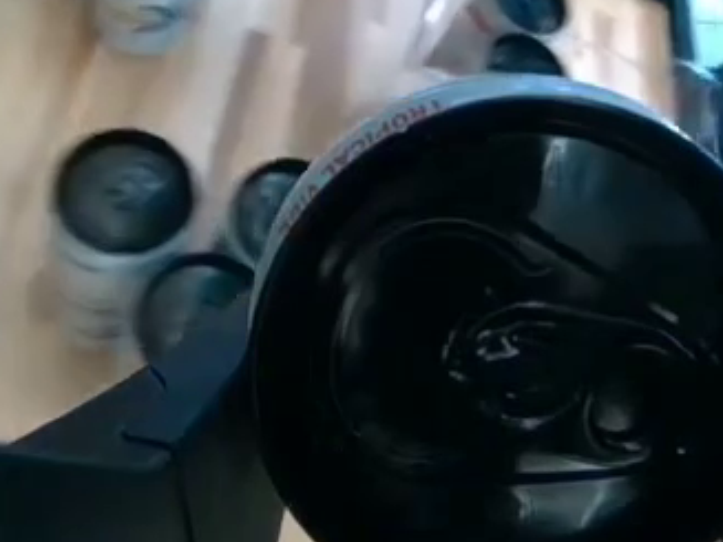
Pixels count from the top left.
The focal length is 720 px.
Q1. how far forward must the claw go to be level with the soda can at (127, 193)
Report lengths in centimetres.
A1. About 16.3 cm along the axis.

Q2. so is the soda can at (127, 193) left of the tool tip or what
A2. Yes.

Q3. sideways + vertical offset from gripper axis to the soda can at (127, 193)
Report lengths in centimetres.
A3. Move the gripper 12.9 cm to the left and 4.7 cm down.

